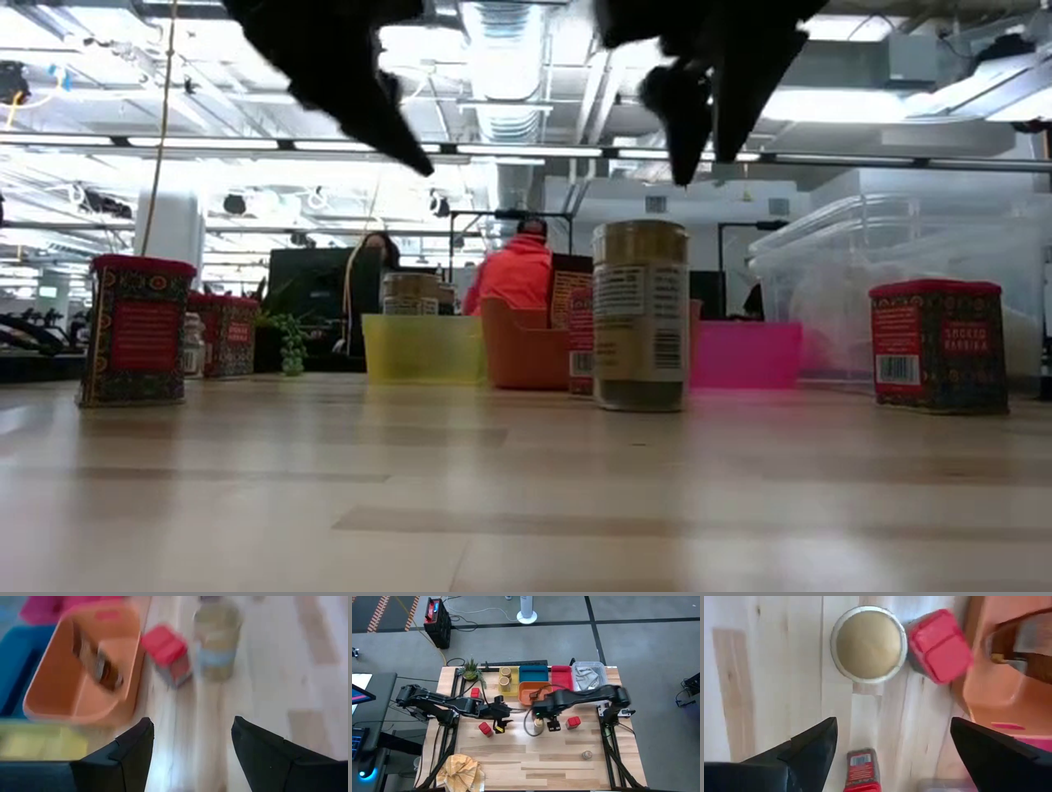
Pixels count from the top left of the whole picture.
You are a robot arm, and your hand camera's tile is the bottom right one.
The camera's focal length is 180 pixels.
**Question:** I want to know the distance between the gripper fingertips and the red tin at pixel (938,646). (in millimetres) Number only.
**Answer:** 94

